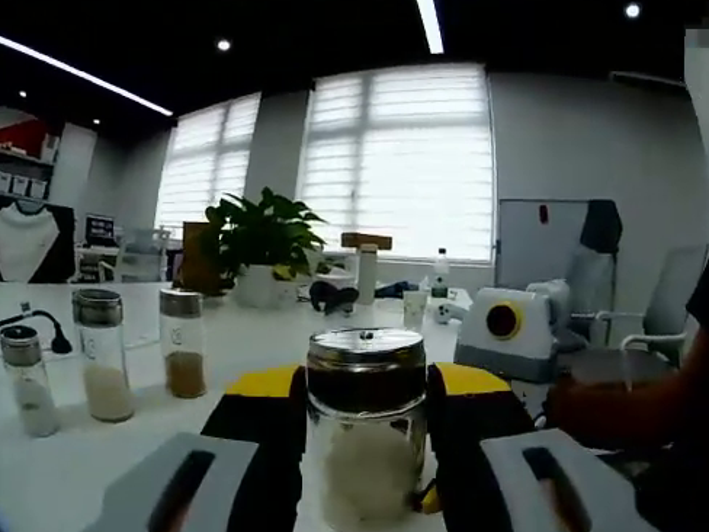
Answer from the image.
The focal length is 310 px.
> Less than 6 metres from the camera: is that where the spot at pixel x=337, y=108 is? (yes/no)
yes
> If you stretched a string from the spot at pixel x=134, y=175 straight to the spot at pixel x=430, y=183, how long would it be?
Roughly 4.42 metres.
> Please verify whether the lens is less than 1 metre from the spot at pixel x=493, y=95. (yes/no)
no
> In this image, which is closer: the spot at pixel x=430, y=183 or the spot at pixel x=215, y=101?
The spot at pixel x=430, y=183 is in front.
